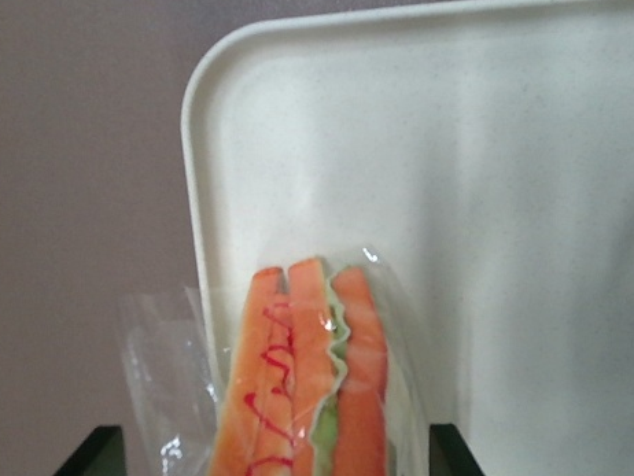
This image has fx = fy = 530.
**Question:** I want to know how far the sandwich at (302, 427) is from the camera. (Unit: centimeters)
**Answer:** 13.6

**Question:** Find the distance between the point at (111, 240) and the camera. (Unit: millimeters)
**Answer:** 215

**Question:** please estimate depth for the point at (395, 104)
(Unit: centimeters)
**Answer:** 17.8

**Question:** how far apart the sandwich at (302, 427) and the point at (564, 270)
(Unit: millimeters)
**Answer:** 105

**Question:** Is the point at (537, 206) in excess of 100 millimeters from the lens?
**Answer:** Yes

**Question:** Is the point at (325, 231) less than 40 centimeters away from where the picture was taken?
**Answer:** Yes

